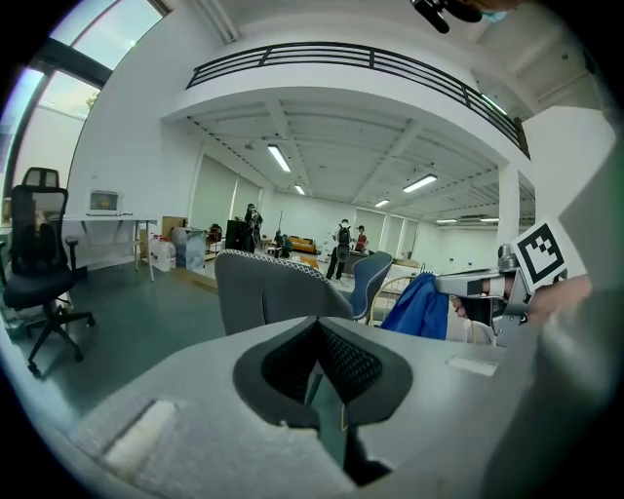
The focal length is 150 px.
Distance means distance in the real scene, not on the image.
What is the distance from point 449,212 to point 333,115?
17.469 feet

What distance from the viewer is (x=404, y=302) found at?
21.3 cm

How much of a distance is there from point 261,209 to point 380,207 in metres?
4.166

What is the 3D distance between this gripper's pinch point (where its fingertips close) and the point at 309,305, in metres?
0.207

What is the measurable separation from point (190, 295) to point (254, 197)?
4565 millimetres

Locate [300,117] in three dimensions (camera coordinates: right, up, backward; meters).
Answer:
(-0.208, 1.981, -1.825)

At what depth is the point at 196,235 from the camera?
2379mm

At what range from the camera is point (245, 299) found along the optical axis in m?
0.344

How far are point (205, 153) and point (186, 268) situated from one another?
251.9 centimetres

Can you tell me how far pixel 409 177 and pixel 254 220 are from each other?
3996mm

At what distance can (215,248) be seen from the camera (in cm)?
344.8

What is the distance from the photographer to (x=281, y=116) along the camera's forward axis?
174.0 centimetres

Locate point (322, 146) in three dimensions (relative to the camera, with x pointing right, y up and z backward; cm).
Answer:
(15.7, 202.6, -264.6)

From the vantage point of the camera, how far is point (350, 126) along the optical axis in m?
1.858

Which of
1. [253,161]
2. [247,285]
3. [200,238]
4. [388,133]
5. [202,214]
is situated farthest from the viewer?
[253,161]

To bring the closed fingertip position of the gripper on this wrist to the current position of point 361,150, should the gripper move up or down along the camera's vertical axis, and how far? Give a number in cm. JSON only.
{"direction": "up", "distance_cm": 185.0}

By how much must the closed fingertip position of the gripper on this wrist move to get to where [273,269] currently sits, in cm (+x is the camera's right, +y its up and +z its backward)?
(-9.2, 0.7, -18.6)

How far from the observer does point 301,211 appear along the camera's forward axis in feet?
16.217

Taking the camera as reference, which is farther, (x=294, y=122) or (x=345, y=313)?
(x=294, y=122)

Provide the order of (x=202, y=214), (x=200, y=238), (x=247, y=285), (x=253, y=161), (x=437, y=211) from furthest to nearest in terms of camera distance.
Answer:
(x=437, y=211) > (x=253, y=161) > (x=202, y=214) > (x=200, y=238) > (x=247, y=285)

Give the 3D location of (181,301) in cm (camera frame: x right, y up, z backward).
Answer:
(-139.9, -57.8, -120.0)

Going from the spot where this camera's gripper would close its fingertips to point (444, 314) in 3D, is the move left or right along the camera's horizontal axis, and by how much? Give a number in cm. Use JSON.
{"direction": "right", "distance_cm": 18.8}

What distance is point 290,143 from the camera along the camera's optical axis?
245.7 cm

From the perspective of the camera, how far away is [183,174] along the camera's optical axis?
219.1cm

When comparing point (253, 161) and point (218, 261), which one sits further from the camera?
point (253, 161)

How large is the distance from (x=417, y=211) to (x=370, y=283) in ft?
17.572

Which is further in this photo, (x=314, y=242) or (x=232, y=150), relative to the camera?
(x=314, y=242)
